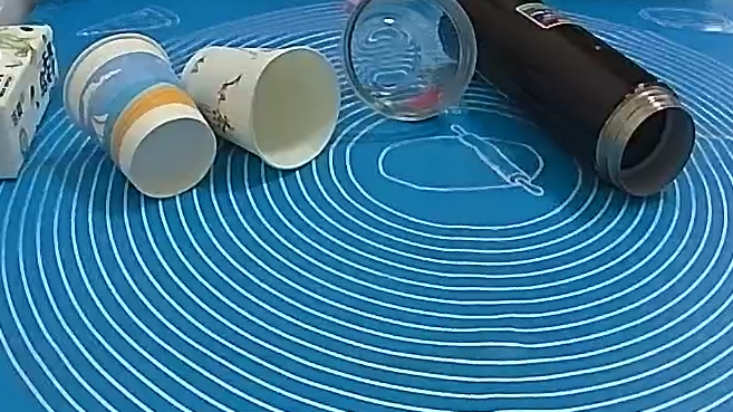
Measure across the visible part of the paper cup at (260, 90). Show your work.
Actual size ≈ 6.0 cm
Edge pixels: (260, 49), (260, 156)
Apparent size = 156 − 49 = 107 px
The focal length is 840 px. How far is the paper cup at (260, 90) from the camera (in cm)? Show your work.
Distance = focal length × actual size ÷ apparent size = 840 × 6.0 ÷ 107 = 47.1 cm
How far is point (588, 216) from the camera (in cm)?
42.4
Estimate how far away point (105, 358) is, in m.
0.365
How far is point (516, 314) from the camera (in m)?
0.370
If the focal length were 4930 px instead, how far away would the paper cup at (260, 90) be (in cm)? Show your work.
Distance = focal length × actual size ÷ apparent size = 4930 × 6.0 ÷ 107 = 276.4 cm
